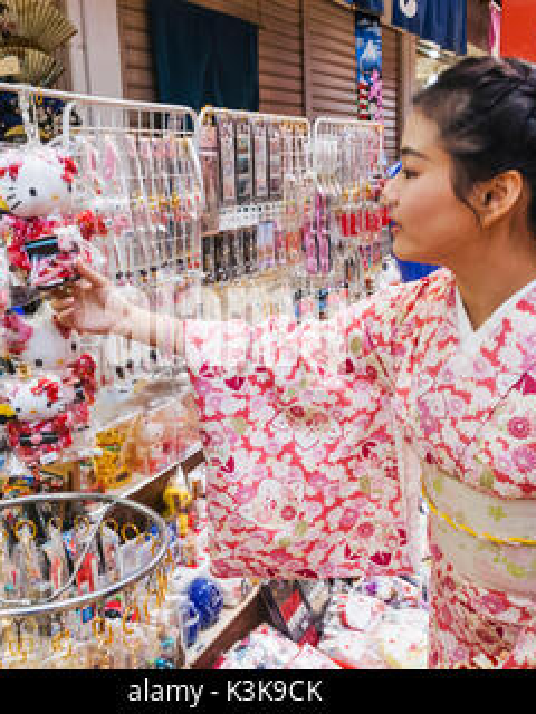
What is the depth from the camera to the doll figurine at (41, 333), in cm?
150.5
